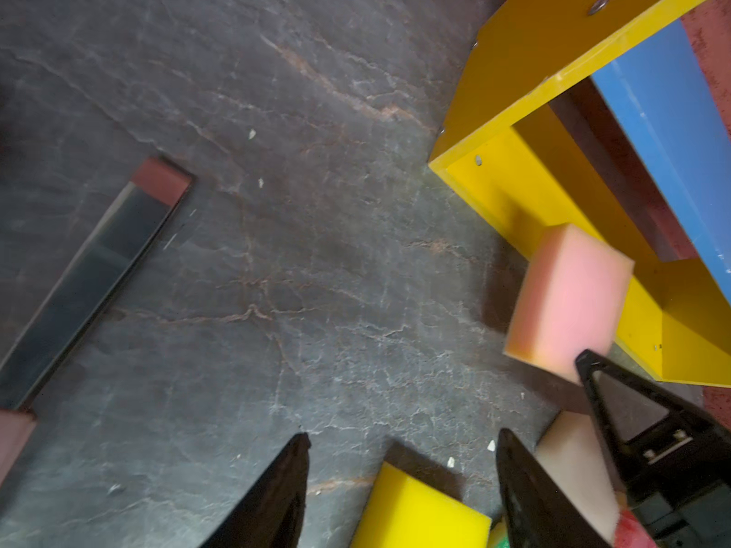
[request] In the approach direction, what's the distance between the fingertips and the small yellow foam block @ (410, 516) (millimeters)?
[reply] Around 42 millimetres forward.
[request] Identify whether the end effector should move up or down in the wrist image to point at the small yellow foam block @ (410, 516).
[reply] Down, in the image.
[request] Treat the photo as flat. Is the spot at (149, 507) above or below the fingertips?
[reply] The spot at (149, 507) appears below the fingertips in the photo.
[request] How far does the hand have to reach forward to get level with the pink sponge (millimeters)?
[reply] The pink sponge is 135 millimetres ahead.
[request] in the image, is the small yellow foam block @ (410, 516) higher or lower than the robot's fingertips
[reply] The small yellow foam block @ (410, 516) is lower in the image.
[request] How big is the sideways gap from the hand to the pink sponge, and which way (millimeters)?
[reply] For the pink sponge: 129 millimetres right.
